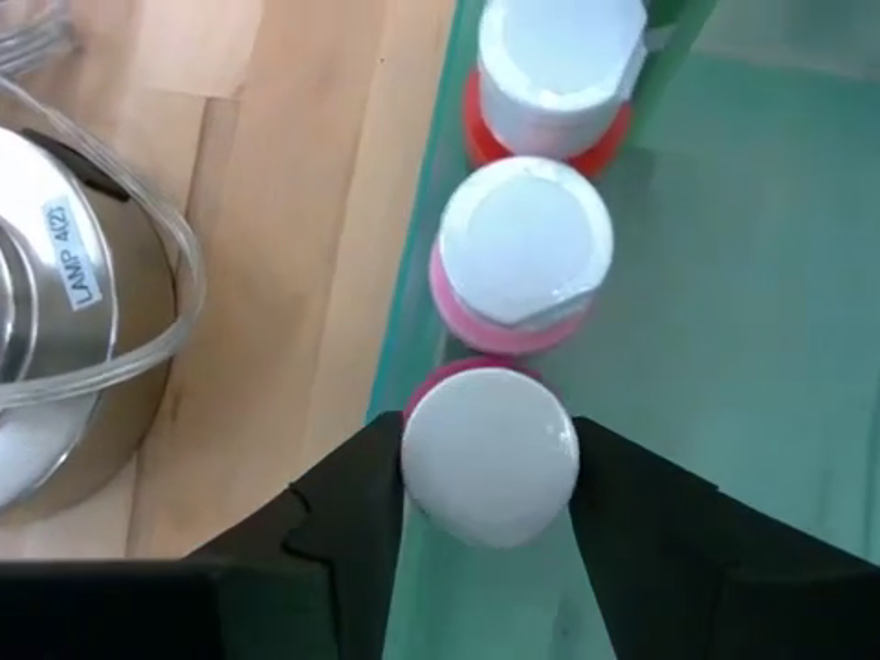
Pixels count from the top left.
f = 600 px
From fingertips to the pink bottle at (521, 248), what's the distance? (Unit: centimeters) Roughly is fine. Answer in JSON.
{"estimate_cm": 4}

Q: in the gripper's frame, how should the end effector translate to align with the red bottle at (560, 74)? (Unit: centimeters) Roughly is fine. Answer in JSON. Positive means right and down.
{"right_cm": 1, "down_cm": -6}

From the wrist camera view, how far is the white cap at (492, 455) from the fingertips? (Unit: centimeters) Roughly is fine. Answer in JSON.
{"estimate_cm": 2}

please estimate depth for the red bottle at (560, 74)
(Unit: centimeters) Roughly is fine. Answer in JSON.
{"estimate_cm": 9}

